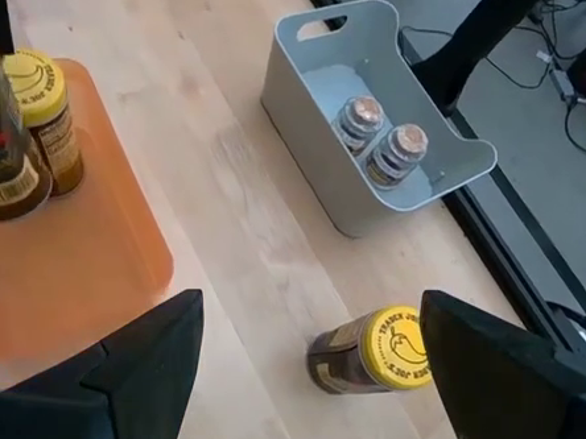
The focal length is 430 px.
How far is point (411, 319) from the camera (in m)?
0.252
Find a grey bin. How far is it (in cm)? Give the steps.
Position in the image: (341, 65)
Edges: (290, 152), (414, 77)
Apparent size = √((414 - 290)² + (152 - 77)²) = 145 px
Physical size ≈ 14.4 cm
Depth = focal length · physical size / apparent size = 430 · 14.4 / 145 = 42.7 cm
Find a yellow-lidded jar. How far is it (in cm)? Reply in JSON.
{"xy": [38, 85], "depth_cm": 24.1}
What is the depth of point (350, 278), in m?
0.375
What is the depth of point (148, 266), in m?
0.331
